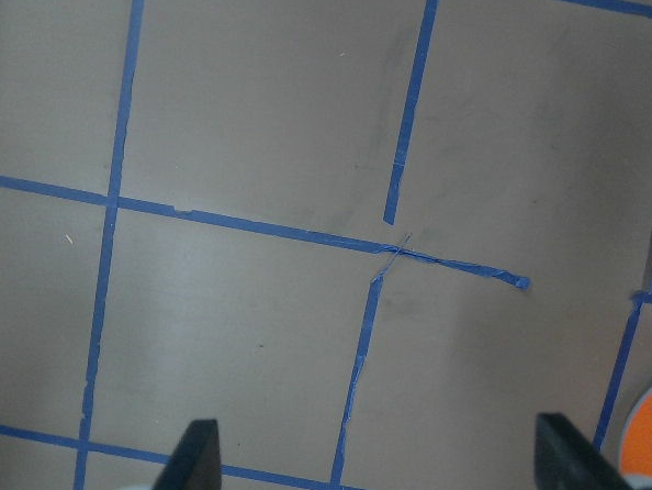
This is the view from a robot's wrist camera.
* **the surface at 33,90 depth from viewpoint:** 44 centimetres
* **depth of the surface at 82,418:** 49 centimetres
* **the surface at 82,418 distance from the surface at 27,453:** 7 centimetres
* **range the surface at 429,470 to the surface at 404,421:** 6 centimetres
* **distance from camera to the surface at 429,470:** 49 centimetres
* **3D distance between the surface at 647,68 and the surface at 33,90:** 53 centimetres
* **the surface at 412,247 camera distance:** 45 centimetres
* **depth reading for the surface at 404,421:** 48 centimetres
